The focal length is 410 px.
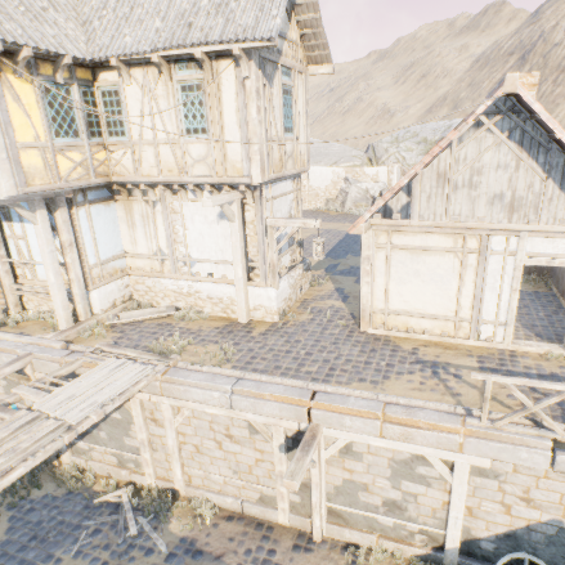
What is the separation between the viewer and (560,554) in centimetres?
719

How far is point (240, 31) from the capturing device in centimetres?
916

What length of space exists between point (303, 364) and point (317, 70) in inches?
368

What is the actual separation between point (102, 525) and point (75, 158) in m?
8.90

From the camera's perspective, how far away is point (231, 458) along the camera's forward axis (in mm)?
9519

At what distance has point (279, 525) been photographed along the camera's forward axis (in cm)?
943

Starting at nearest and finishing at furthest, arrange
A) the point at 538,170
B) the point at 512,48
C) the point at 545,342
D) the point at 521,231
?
the point at 538,170 < the point at 521,231 < the point at 545,342 < the point at 512,48

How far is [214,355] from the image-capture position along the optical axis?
10241mm

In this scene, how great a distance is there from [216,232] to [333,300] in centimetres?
433

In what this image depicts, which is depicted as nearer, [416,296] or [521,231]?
[521,231]

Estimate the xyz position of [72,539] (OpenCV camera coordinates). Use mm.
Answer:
(-4646, 5758, 9569)

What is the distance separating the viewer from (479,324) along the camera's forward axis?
9.87 metres

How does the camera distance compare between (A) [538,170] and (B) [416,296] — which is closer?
(A) [538,170]

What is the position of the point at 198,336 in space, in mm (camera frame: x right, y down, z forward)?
(-2240, 1478, 11457)

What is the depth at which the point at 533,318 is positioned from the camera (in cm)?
1132

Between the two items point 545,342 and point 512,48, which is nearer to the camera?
point 545,342

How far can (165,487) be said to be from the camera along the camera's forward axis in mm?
10549

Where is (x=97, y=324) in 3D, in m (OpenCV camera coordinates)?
(-5.33, 1.24, 12.41)

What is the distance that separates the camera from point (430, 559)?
820 centimetres

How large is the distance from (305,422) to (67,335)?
7.16 meters

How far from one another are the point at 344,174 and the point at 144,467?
914 inches

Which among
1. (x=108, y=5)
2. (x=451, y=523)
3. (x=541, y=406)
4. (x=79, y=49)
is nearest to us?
(x=541, y=406)

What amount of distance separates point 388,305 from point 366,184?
62.3 ft
